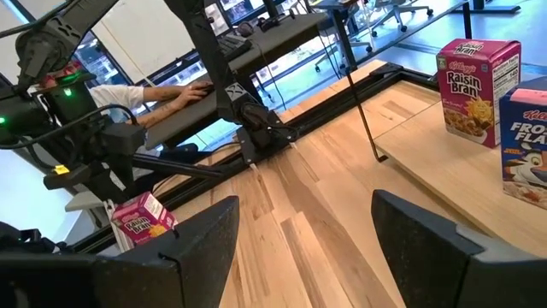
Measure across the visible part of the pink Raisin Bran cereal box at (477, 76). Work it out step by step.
True span ≈ 12.7 cm
Edge pixels: (475, 141), (479, 41)
Span in the image = √((479 - 475)² + (141 - 41)²) = 100 px
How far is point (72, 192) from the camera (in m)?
1.275
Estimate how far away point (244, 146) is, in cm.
71.5
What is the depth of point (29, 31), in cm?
36.9
